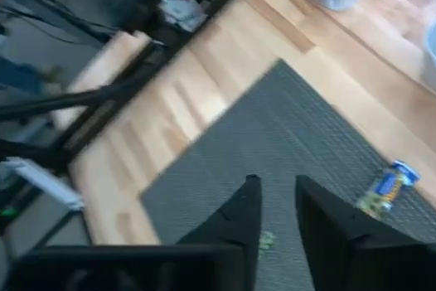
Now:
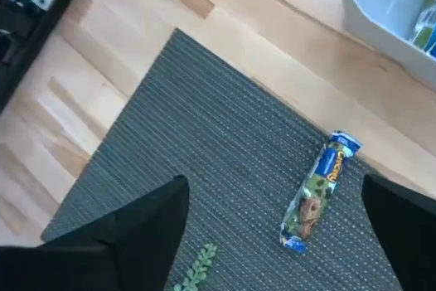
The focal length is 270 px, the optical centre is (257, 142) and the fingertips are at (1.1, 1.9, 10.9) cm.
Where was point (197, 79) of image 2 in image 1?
[289, 99]
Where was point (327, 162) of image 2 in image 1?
[385, 184]
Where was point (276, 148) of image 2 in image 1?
[343, 166]
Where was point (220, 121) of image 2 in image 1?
[300, 135]
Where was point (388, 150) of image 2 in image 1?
out of view
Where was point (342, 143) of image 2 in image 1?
[403, 172]
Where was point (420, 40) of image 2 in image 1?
out of view
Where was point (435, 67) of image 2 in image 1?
out of view
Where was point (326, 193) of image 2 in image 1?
[381, 210]
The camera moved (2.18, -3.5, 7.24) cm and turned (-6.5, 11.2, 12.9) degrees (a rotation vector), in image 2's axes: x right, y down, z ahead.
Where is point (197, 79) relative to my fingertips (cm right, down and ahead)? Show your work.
Same point in image 1: (289, 99)
Lens distortion: small
With the camera's turn undone = (289, 99) rotated by (6.5, -11.2, -12.9) degrees = (222, 67)
Disparity in x = 222 - 197 = 25 px
Pixels from centre = 222 - 257 = -35 px
Depth = (focal length · move right - pixels from centre · move ahead) / disparity = (270 · 2.18 - (-35) · 7.24) / 25 = (588.6 - (-253.4)) / 25 = 842 / 25 = 33.7 cm
Right of the camera = (x - centre x) · depth / focal length = (197 - 257) · 33.7 / 270 = -7.5 cm
Down from the camera = (y - centre y) · depth / focal length = (79 - 142) · 33.7 / 270 = -7.9 cm
From the fingertips = (right, down, depth) - fingertips = (-7.5, -7.9, 33.7) - (1.1, 1.9, 10.9) = (-8.6, -9.8, 22.8) cm
Would closing now pinch that exact spot? no
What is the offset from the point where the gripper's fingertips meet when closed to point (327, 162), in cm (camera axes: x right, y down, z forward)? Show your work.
Same point in image 1: (385, 184)
Lens distortion: small
With the camera's turn undone = (385, 184) rotated by (6.5, -11.2, -12.9) degrees = (327, 130)
Disparity in y = 130 - 162 = -32 px
Pixels from centre = 130 - 142 = -12 px
Depth = (focal length · move down - pixels from centre · move ahead) / disparity = (270 · (-3.5) - (-12) · 7.24) / (-32) = (-945 - (-86.88)) / (-32) = -858.12 / (-32) = 26.8 cm
Right of the camera = (x - centre x) · depth / focal length = (327 - 257) · 26.8 / 270 = 6.9 cm
Down from the camera = (y - centre y) · depth / focal length = (162 - 142) · 26.8 / 270 = 2.0 cm
From the fingertips = (right, down, depth) - fingertips = (6.9, 2.0, 26.8) - (1.1, 1.9, 10.9) = (5.8, 0.1, 15.9) cm
Would closing now pinch that exact spot? no
